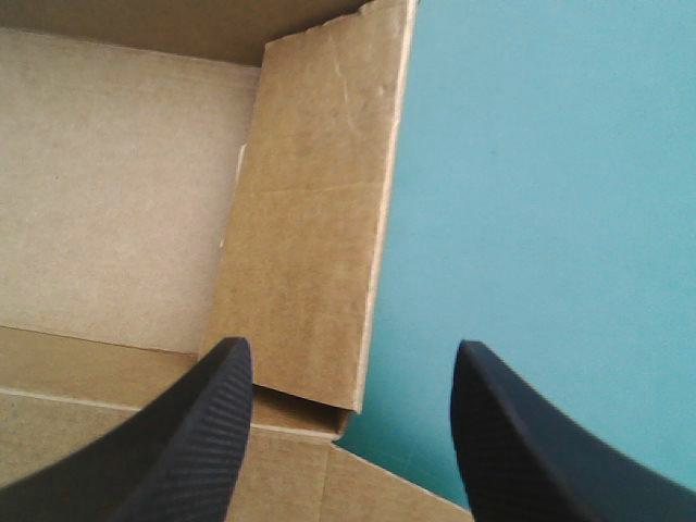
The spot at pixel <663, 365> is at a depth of 0.297 m.
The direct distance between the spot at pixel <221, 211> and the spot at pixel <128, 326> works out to 0.081 m.
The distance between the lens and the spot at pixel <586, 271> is 0.306 m.
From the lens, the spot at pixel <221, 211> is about 0.311 m away.
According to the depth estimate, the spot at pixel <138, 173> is 0.313 m from the camera.
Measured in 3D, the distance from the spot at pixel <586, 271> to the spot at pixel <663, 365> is 0.064 m.
